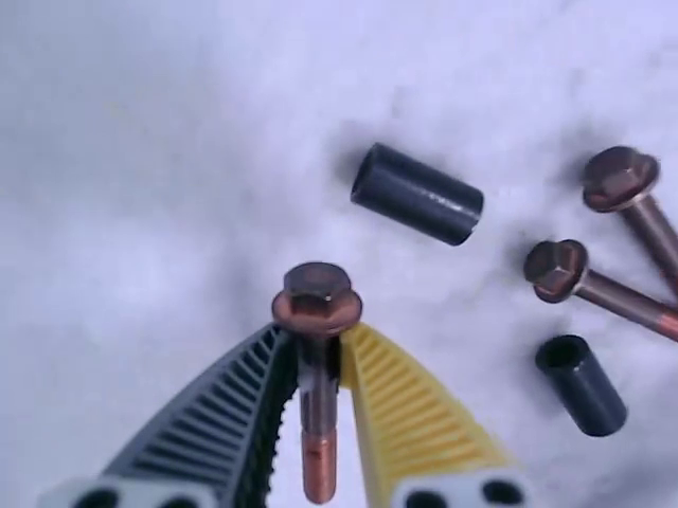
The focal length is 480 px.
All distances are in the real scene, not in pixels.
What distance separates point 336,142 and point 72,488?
0.091 m

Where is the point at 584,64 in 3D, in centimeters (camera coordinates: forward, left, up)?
(11.5, -6.0, 4.4)

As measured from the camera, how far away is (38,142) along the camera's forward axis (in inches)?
4.89

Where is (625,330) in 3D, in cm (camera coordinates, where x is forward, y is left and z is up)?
(15.1, -9.2, -2.5)

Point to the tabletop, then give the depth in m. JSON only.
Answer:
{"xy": [160, 159], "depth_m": 0.126}

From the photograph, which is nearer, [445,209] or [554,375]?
[445,209]

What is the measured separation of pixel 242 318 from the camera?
148mm

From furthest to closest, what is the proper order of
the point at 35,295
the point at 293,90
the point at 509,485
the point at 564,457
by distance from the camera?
the point at 564,457 → the point at 35,295 → the point at 293,90 → the point at 509,485

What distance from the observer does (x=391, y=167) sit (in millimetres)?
121

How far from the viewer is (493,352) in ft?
0.505

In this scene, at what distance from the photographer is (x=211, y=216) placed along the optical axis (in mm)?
133

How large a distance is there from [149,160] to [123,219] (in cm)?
2.0

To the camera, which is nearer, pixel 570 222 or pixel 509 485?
pixel 509 485

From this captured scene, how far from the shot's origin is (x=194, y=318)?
0.148 m

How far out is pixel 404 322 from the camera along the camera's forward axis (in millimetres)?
149

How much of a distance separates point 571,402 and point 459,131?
0.091m

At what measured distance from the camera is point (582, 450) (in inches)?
6.81

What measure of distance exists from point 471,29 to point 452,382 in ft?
0.350
